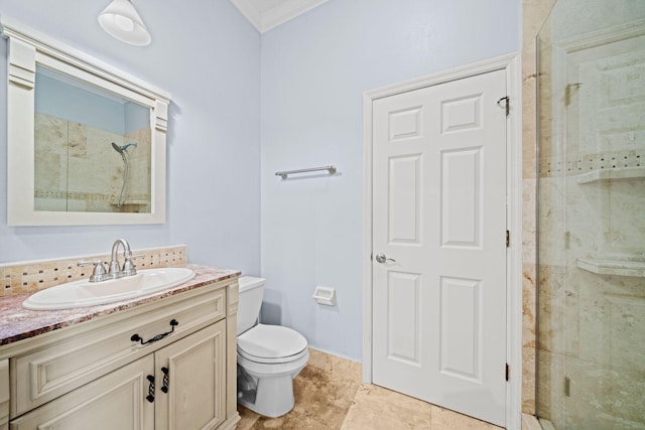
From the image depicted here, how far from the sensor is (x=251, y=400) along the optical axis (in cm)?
152

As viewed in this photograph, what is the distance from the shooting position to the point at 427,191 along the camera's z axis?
1.54 metres

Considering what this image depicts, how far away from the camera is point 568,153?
4.01ft

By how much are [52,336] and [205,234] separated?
1033 mm

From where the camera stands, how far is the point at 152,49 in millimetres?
1416

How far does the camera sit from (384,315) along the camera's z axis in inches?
65.9

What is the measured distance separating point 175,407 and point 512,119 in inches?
81.6

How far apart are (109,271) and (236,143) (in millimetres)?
1176

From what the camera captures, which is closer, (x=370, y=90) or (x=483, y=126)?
(x=483, y=126)

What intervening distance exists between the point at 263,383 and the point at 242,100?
1.98 metres

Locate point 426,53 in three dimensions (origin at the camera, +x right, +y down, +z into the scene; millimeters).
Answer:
(643, -995, 1555)

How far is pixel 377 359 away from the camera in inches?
66.7

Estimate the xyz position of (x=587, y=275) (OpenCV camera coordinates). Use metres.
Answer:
(1.20, 0.28, 1.15)

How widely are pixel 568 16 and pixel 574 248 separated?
113 centimetres

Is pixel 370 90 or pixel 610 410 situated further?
pixel 370 90

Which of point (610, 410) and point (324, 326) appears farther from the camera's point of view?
point (324, 326)

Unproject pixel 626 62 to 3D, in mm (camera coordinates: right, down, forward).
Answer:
(1237, -620, 1026)

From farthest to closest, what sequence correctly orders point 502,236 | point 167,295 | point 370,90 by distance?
point 370,90 > point 502,236 > point 167,295

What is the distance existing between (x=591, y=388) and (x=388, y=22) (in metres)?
2.26

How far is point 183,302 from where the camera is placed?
41.1 inches

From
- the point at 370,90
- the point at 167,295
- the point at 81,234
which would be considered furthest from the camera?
the point at 370,90

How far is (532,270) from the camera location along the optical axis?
130 cm

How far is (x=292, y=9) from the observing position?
78.3 inches
